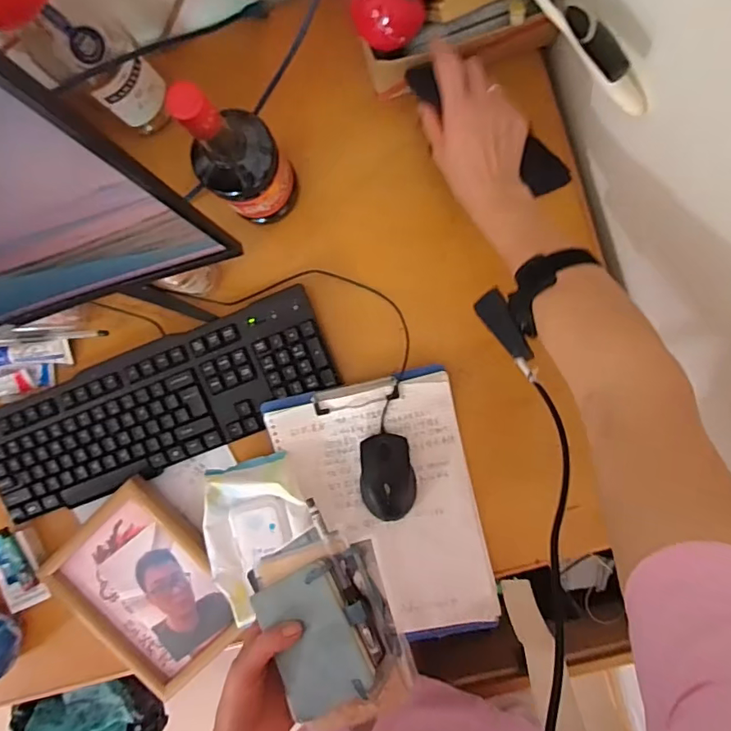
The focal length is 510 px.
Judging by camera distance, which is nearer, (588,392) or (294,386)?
(588,392)

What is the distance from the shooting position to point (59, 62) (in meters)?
0.50

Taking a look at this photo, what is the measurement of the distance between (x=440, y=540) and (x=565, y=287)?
0.34m

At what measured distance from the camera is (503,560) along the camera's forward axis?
1.976 feet

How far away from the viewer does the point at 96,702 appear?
1250 mm

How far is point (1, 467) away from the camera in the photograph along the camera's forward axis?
2.040 feet

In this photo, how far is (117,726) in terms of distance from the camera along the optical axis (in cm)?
123.1

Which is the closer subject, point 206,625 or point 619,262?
point 619,262

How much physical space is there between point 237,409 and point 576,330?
383mm

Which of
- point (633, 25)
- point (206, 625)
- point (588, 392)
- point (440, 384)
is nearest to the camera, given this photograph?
point (588, 392)

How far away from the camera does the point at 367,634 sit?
43.9 cm

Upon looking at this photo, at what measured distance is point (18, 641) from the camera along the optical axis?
0.64 m

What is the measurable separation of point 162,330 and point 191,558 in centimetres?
27.9

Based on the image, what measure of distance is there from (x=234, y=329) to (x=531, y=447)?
363 mm

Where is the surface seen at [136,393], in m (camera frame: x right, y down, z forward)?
(-0.271, 0.033, 0.602)

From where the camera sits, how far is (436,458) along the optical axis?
594mm

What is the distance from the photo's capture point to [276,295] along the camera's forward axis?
1.944ft

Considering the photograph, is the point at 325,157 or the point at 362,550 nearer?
the point at 362,550

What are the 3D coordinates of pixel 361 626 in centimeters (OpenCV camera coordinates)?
(-0.4, 22.7, 44.1)

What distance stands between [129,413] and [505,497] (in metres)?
0.46

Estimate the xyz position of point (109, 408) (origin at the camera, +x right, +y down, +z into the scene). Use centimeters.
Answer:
(-30.4, 5.2, 60.4)

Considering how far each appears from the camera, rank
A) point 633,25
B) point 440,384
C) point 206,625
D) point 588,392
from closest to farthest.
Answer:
point 588,392 → point 633,25 → point 440,384 → point 206,625

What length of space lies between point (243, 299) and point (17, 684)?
1.848 ft
